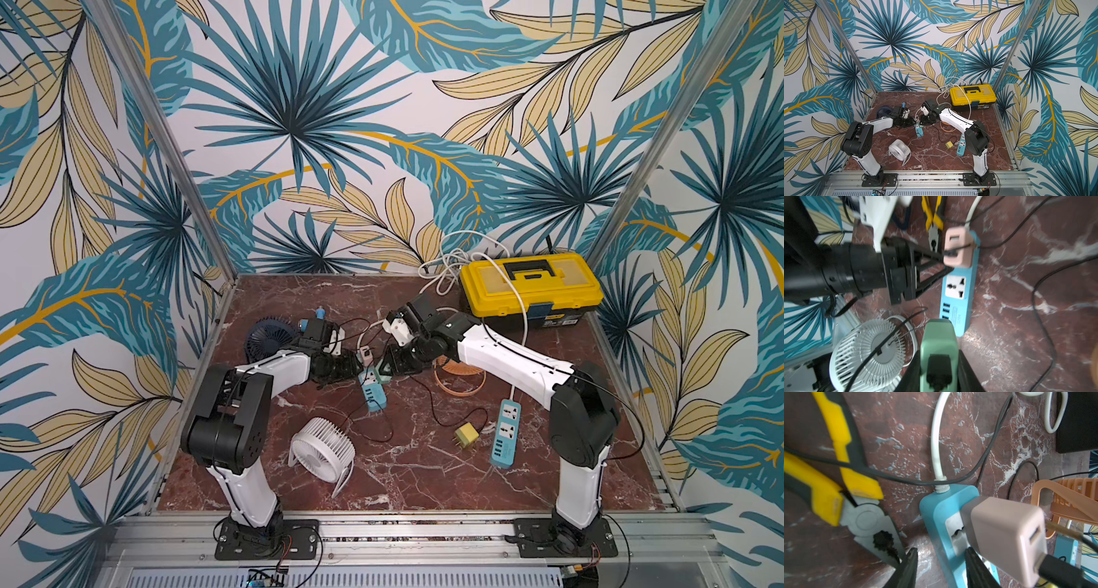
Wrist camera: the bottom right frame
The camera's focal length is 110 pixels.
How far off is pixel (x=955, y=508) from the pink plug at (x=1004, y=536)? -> 3.8 centimetres
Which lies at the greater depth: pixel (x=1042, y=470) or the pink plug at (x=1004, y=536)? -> pixel (x=1042, y=470)
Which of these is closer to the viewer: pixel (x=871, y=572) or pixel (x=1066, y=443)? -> pixel (x=871, y=572)
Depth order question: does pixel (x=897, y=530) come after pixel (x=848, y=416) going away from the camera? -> yes
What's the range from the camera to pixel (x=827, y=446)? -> 7.2 centimetres
